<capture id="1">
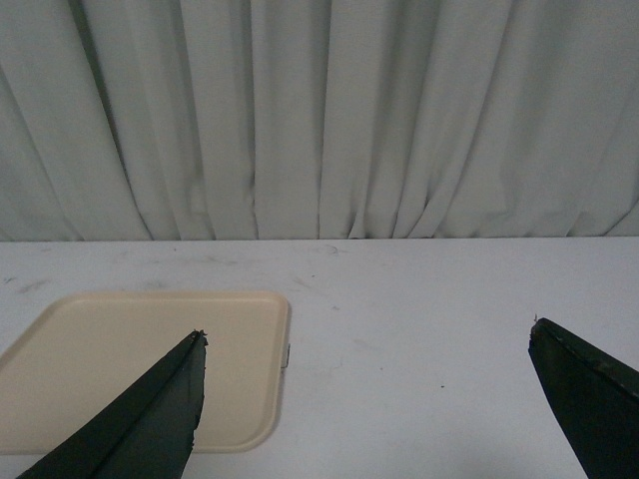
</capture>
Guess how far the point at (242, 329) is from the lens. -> 48.7 cm
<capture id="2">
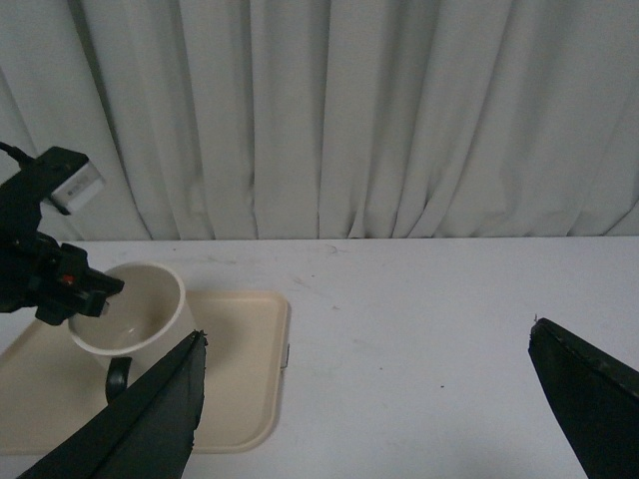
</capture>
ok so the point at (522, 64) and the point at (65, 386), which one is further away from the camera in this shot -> the point at (522, 64)
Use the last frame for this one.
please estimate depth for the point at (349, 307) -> 52.3 cm
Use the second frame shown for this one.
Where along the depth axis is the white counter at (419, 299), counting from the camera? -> 53.7 cm
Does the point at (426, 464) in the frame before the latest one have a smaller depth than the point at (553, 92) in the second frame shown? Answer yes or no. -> yes
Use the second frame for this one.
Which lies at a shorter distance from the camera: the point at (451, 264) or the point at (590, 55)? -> the point at (590, 55)
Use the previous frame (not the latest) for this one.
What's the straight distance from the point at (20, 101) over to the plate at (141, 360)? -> 37.6 cm
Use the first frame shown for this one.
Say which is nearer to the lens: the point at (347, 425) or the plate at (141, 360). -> the point at (347, 425)
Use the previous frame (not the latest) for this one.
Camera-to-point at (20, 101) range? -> 51.3 cm
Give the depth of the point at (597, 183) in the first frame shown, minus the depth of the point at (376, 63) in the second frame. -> 12.6 cm
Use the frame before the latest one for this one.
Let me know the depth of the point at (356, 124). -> 52.2 cm
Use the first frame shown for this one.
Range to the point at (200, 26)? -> 45.3 cm
